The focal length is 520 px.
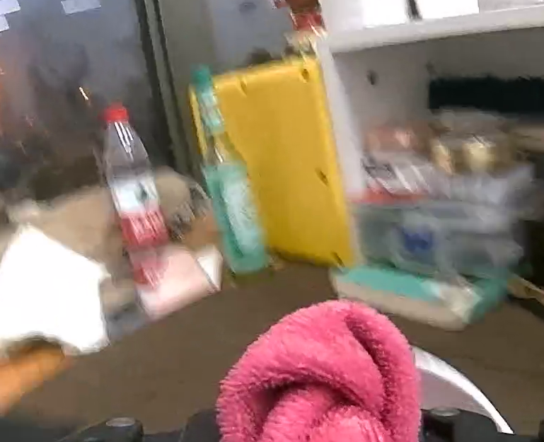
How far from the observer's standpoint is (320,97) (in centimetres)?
50.8

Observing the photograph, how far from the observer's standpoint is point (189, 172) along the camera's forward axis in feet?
3.63

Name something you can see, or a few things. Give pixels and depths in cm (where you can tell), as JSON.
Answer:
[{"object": "bowl", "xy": [448, 382]}, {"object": "bunched cloth", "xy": [320, 404], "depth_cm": 8.7}]

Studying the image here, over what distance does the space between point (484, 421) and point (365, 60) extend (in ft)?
1.54

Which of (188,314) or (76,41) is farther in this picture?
(76,41)

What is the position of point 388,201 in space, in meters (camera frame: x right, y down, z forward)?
(0.105, -0.018, 0.474)

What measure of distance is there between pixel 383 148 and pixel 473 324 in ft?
0.63

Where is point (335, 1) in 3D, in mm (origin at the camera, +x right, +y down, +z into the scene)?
(55, -211, 476)

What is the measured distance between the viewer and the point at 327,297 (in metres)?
0.51

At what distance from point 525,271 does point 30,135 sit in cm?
89.1

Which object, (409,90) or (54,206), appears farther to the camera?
(54,206)

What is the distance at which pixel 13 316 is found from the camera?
0.55 m

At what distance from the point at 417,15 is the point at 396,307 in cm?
28.1

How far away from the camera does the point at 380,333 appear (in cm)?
9.3

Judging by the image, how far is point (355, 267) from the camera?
1.711 feet

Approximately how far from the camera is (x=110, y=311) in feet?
1.88

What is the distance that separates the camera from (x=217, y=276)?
61.5 cm

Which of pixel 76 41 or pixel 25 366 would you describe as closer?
pixel 25 366
